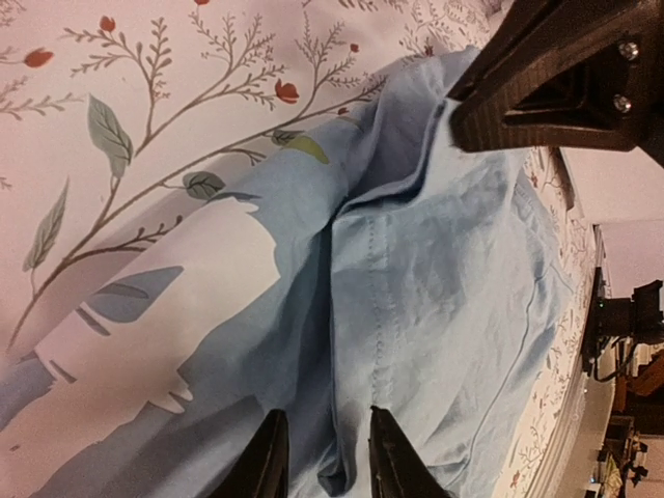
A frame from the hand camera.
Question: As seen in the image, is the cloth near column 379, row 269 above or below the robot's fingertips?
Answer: The cloth near column 379, row 269 appears above the robot's fingertips in the image.

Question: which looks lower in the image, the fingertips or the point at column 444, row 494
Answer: In the image, the point at column 444, row 494 appears lower than the fingertips.

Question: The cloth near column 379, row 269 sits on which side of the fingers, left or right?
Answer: Right!

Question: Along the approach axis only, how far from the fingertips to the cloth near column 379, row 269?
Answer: 2.1 in along the approach axis.

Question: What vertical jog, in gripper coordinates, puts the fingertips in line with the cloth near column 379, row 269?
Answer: The gripper should go 0.8 in up.

